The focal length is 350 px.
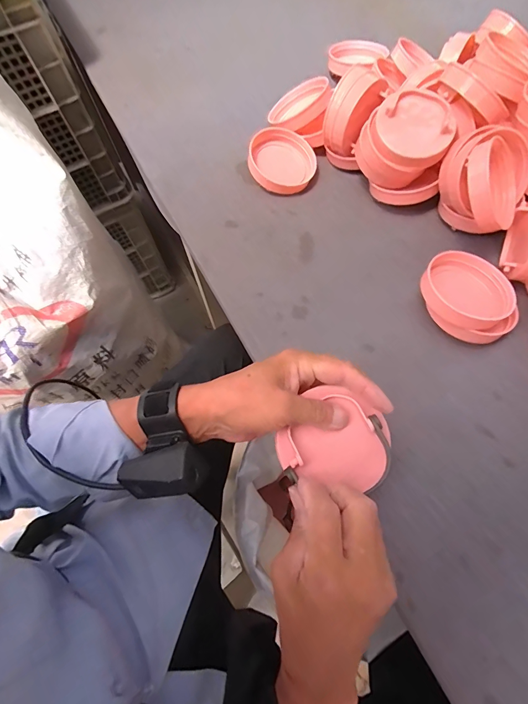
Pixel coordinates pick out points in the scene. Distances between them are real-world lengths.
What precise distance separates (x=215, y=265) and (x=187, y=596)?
1.281ft

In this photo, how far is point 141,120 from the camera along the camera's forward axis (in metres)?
0.568

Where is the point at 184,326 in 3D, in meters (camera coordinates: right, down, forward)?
(-0.283, -0.092, 1.266)

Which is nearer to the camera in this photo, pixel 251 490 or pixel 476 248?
pixel 476 248

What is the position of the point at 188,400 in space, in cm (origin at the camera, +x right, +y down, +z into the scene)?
(-6.0, 3.9, 28.3)

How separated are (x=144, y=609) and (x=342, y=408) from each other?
295mm

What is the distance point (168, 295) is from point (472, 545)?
1.141 m

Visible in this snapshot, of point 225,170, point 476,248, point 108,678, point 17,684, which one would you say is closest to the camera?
point 17,684

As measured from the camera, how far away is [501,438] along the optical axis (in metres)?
0.377

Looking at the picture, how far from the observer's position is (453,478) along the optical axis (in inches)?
14.42

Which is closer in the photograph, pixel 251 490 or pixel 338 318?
pixel 338 318

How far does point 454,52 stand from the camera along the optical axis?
50.4 centimetres

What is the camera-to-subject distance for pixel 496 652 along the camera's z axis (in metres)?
0.313

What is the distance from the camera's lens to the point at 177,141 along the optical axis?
53.0cm

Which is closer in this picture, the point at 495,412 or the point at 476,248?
the point at 495,412

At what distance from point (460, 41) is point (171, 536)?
768 millimetres

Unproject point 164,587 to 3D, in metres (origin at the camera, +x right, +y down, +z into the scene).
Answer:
(-0.108, 0.254, 0.383)

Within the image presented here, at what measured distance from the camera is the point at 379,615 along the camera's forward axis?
220 mm

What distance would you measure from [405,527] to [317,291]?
10.89 inches

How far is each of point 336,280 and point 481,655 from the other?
395mm

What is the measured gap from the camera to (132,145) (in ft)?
1.797

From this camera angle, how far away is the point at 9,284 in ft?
1.757

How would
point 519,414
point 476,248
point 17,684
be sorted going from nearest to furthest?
point 17,684
point 519,414
point 476,248
